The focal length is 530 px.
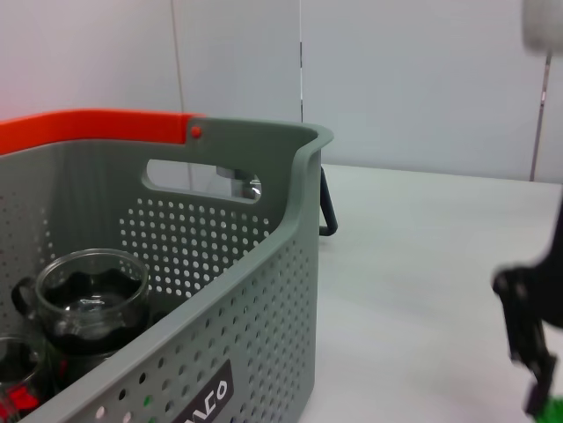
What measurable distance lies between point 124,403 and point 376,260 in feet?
1.436

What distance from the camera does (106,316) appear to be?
35.8 centimetres

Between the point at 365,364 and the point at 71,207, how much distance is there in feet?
0.895

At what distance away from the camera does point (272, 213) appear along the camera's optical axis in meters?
0.399

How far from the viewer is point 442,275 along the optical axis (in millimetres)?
561

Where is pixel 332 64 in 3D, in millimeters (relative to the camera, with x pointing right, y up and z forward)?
(96, 254, 915)

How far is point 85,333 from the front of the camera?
1.169ft

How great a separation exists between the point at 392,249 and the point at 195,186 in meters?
0.245

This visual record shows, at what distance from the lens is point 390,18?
0.855 metres

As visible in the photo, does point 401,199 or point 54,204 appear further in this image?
point 401,199

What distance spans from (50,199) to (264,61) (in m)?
0.460

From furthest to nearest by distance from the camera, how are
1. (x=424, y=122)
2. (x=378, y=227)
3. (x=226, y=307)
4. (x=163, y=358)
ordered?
(x=424, y=122) > (x=378, y=227) > (x=226, y=307) > (x=163, y=358)

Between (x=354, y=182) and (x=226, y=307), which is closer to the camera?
(x=226, y=307)

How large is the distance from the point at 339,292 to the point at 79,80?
31.1 cm

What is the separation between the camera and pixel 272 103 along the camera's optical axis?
0.851 metres

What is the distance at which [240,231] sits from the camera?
41.8 centimetres

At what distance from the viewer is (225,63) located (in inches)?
27.59

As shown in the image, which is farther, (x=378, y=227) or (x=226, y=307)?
(x=378, y=227)

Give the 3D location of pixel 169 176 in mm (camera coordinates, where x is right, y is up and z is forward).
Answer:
(-121, 43, 608)

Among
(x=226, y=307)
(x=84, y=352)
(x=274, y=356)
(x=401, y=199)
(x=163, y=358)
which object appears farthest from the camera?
(x=401, y=199)

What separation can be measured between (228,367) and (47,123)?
0.277m

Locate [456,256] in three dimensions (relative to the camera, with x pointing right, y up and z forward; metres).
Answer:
(0.201, -0.046, 0.603)

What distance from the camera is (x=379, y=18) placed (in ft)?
2.825
